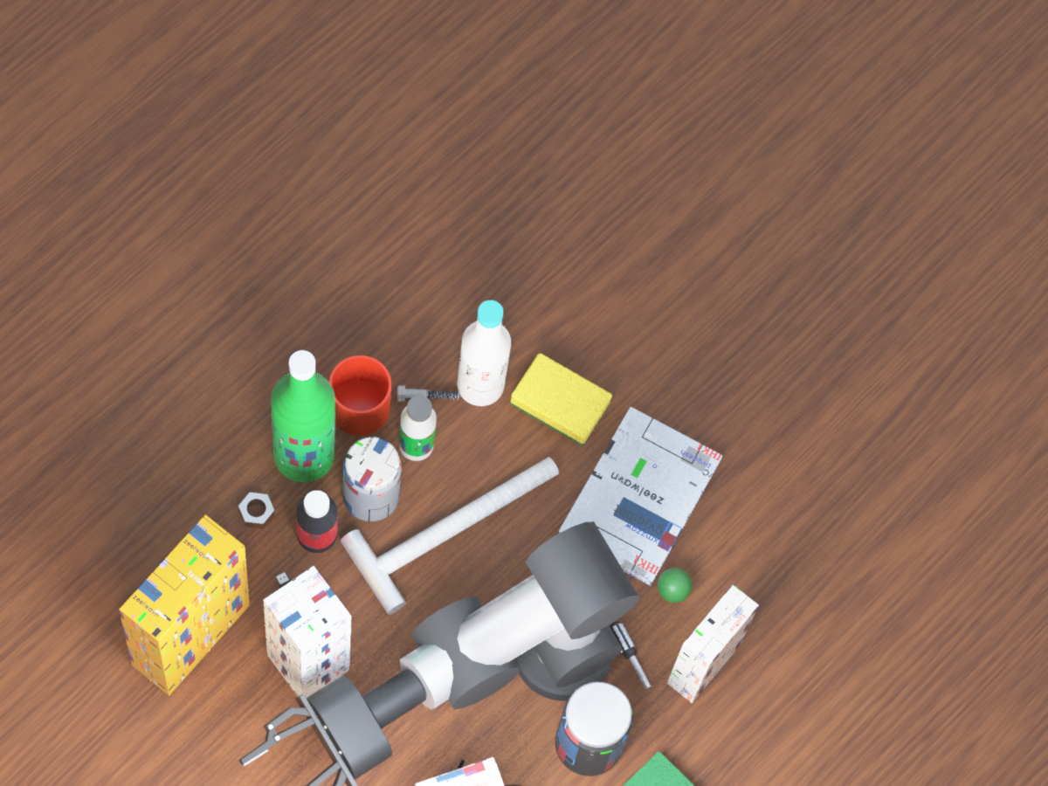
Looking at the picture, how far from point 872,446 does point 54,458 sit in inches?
40.54

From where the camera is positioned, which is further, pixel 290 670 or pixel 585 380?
pixel 585 380

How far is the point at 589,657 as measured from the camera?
129.18 inches

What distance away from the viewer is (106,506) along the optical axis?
3.457 meters

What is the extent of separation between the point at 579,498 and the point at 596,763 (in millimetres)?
354

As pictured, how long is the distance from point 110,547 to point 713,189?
0.915 m

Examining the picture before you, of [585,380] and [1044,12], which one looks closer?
[585,380]

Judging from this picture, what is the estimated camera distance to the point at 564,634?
323.7 cm

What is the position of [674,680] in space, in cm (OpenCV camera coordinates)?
(18.3, 34.9, 339.2)

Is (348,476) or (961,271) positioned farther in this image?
(961,271)

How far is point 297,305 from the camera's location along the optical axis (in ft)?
11.726

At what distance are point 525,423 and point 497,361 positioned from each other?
149 millimetres

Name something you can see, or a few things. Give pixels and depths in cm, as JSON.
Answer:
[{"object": "bottle", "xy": [316, 522], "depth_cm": 336.8}, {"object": "mug", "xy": [361, 395], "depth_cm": 353.0}]

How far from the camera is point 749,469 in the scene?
139.04 inches

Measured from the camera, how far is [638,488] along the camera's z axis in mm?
3494

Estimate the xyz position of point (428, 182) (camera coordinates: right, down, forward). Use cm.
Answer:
(-12.5, -27.4, 365.0)

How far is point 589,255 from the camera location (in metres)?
3.627

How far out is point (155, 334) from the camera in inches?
139.61
